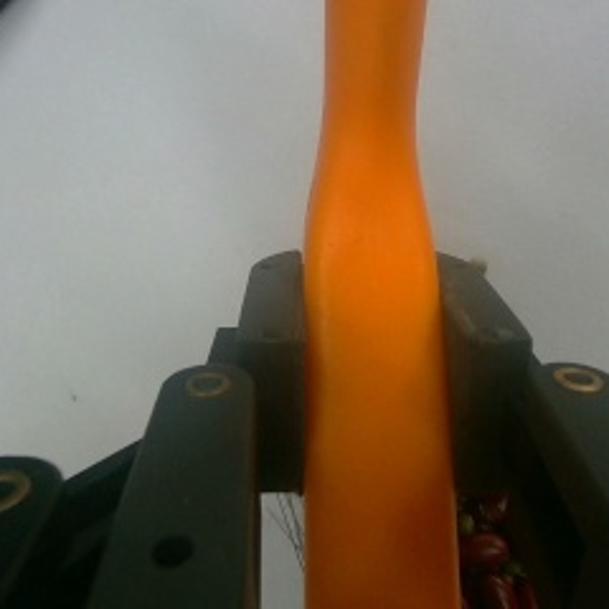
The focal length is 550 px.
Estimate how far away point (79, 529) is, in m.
0.063
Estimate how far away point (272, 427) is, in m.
0.073
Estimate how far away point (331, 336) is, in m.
0.073
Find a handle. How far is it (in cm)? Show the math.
Position in the image: (374, 381)
Edge pixels: (305, 304), (440, 304)
Size in the image = 440 − 305 = 135 px
Actual size ≈ 1.9 cm
Distance from the camera = focal length × actual size / size in the image = 550 × 1.9 / 135 = 7.7 cm
